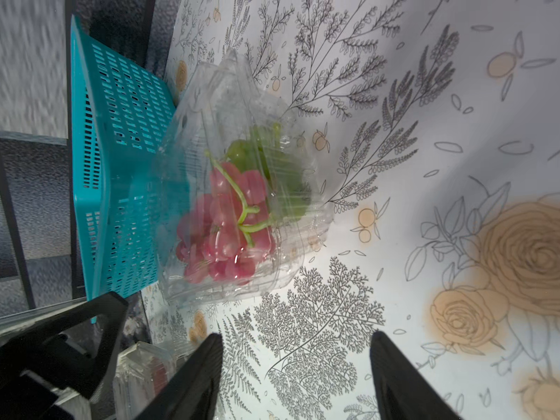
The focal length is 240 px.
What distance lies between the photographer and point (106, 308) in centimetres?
16.8

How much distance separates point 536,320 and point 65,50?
0.559 metres

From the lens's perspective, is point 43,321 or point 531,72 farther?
point 43,321

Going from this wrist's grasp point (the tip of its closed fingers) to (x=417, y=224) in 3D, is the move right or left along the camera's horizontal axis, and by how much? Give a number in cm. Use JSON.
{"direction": "right", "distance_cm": 6.9}

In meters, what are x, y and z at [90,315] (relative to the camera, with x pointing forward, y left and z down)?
(0.169, 0.130, 0.068)

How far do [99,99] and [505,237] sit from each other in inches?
12.98

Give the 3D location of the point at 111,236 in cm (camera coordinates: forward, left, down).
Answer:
(26.4, 18.0, 2.7)

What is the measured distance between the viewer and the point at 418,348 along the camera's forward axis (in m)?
0.127

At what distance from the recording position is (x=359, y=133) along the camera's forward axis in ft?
0.476

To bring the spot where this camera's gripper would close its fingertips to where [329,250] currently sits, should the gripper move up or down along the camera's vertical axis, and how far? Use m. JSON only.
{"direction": "up", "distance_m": 0.024}

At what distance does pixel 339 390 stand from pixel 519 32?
0.699 feet

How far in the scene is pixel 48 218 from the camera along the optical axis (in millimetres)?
558

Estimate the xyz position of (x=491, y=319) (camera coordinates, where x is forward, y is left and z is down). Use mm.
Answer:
(102, -97, 47)

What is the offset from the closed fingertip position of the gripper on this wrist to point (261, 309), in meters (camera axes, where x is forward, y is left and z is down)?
(0.138, 0.024, 0.040)

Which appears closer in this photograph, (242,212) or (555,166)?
(555,166)

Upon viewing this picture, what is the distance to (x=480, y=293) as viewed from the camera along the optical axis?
10.5 cm

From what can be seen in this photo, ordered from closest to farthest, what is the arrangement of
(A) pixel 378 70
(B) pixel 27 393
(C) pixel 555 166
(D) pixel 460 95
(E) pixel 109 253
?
(C) pixel 555 166 → (D) pixel 460 95 → (A) pixel 378 70 → (B) pixel 27 393 → (E) pixel 109 253

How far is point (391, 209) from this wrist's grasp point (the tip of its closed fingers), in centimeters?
8.7

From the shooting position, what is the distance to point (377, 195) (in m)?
0.139

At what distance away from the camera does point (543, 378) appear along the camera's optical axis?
0.091 m

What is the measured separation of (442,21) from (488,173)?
2.83 inches

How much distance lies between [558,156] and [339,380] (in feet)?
0.562

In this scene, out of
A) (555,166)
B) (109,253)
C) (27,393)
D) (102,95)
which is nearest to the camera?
(555,166)

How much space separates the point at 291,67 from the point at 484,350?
204 mm

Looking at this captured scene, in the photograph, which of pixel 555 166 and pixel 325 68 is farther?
pixel 325 68

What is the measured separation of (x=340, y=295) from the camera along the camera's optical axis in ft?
0.536

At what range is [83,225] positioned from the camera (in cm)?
49.3
